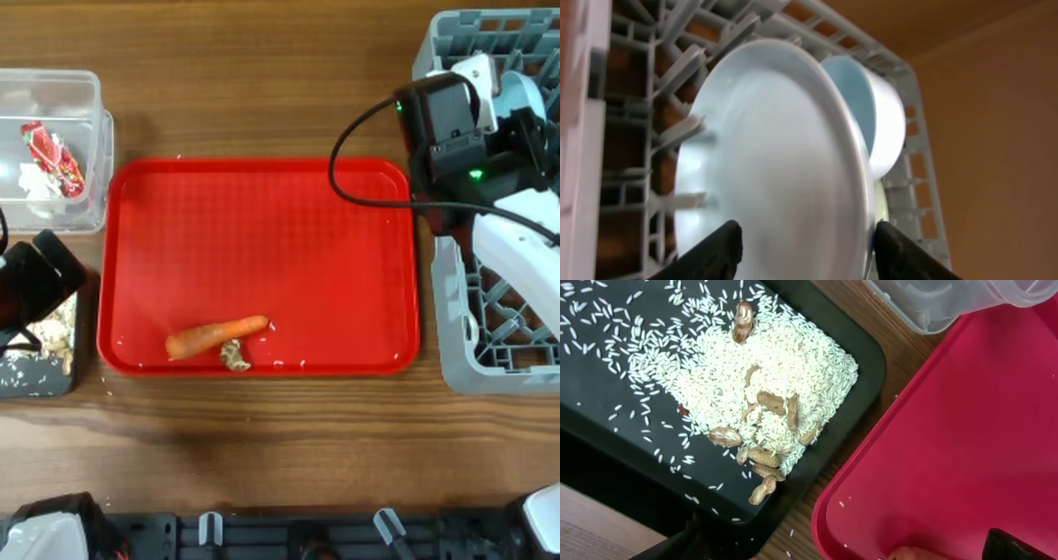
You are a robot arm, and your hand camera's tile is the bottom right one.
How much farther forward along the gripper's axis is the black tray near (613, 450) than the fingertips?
11.1 centimeters
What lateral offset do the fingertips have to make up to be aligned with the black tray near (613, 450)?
16.6 centimeters left
